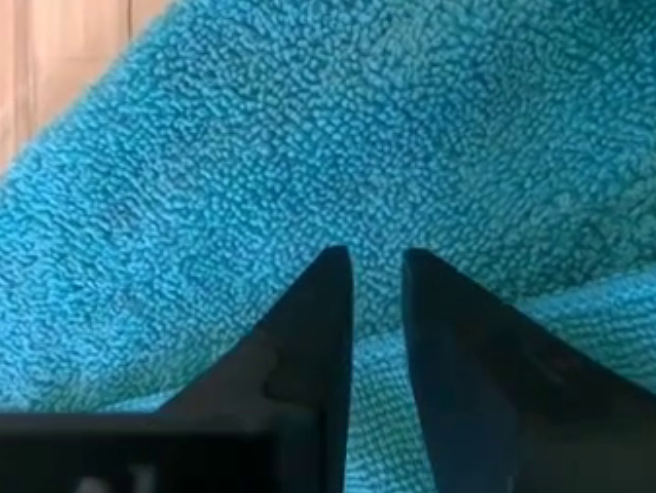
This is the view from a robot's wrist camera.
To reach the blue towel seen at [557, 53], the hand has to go right.
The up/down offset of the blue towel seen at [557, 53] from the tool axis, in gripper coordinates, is 0.04 m up.
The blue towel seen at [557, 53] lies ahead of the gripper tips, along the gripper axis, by 0.02 m.
